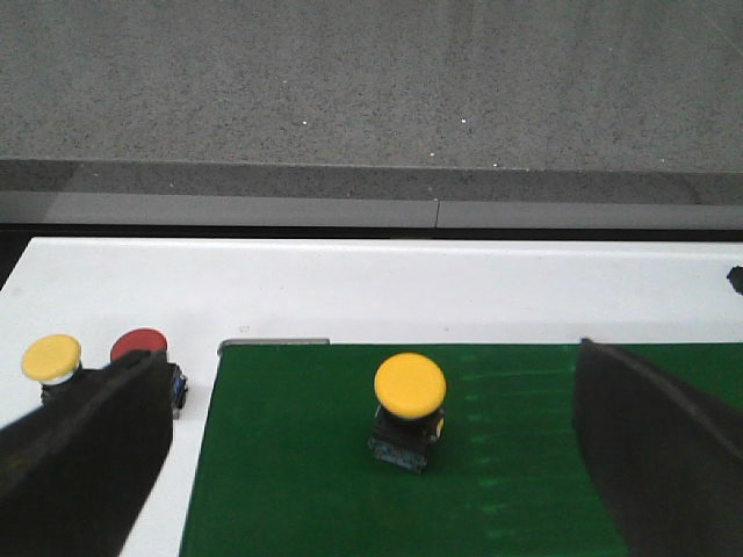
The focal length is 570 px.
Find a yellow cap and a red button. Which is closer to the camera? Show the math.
Yellow cap: at (409, 382), depth ≈ 31.2 cm
Red button: at (141, 339), depth ≈ 40.5 cm
Compare the depths: 31.2 < 40.5
Closer: yellow cap
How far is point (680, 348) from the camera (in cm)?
41.5
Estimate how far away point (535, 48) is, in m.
0.696
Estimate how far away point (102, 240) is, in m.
0.581
